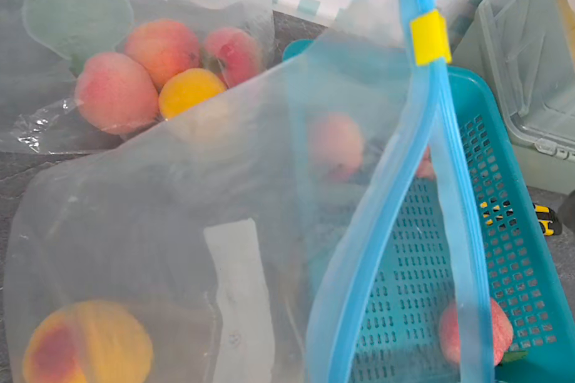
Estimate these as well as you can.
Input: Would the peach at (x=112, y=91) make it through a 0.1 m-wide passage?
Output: yes
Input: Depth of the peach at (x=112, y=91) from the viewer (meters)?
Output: roughly 0.374 m
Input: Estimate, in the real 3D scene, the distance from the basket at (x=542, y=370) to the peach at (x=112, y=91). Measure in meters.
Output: roughly 0.470 m
